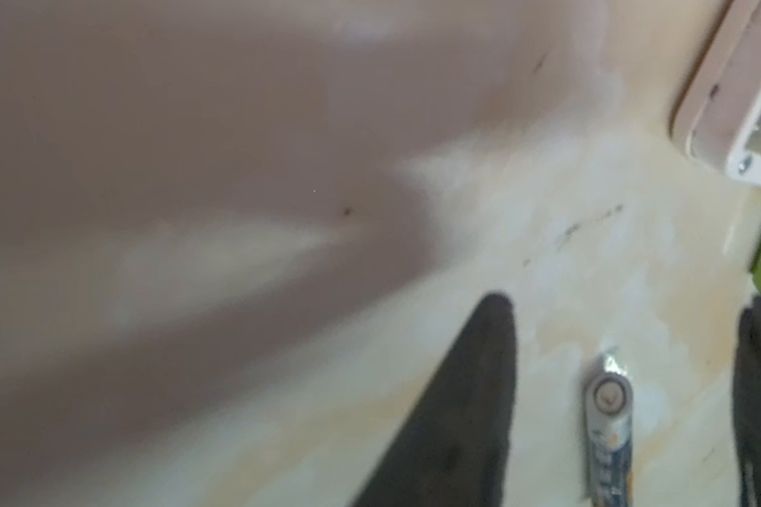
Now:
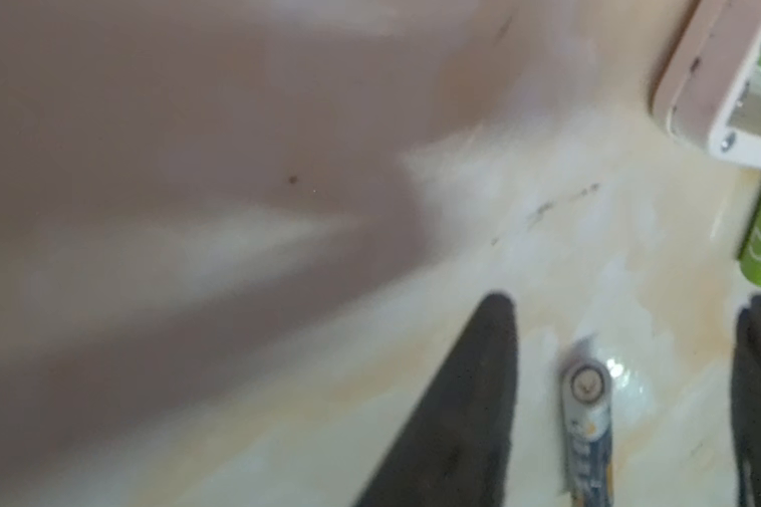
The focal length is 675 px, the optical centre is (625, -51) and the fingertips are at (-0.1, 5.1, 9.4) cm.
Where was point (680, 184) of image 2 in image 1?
[697, 203]
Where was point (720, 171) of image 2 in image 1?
[735, 189]
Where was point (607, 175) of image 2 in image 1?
[630, 196]
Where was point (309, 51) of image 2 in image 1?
[363, 88]
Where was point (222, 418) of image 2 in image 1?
[276, 431]
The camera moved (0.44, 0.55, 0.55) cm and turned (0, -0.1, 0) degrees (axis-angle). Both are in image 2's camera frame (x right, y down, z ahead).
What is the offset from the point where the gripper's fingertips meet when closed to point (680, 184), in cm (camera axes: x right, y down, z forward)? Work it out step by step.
In image 1: (697, 203)
Lens distortion: small, but non-square pixels can throw off triangulation
Estimated depth ≈ 13.9 cm
Right of the camera ≈ 1.1 cm
Down from the camera ≈ 4.5 cm
From the fingertips = (right, down, depth) - fingertips = (1.1, 4.5, 13.9) - (-0.1, 5.1, 9.4) = (1.2, -0.6, 4.5) cm
Between the fingers? no
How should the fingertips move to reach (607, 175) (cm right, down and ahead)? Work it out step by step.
In image 1: (630, 196)
Lens distortion: small
Corrected for the turn = (630, 196) rotated by (0, 0.1, 0) degrees = (631, 196)
Parallax in x = 631 - 607 = 24 px
Pixels from centre = 631 - 625 = 6 px
Depth = (focal length · move right - pixels from centre · move ahead) / parallax = (675 · 0.44 - 6 · 0.55) / 24 = (297 - 3.3) / 24 = 293.7 / 24 = 12.2 cm
Right of the camera ≈ -0.3 cm
Down from the camera ≈ 3.8 cm
From the fingertips = (right, down, depth) - fingertips = (-0.3, 3.8, 12.2) - (-0.1, 5.1, 9.4) = (-0.2, -1.3, 2.8) cm
Between the fingers? no
